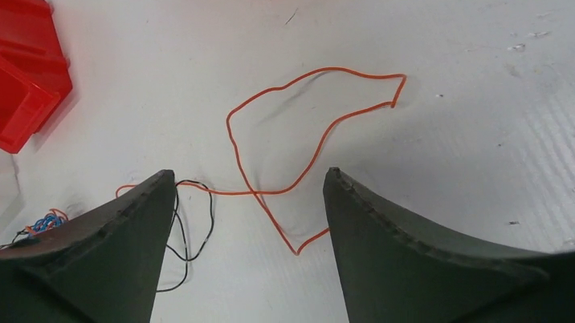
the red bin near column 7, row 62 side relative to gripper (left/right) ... left
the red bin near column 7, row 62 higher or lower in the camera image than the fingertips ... higher
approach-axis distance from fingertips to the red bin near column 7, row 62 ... 0.191m
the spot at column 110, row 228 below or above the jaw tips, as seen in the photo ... below
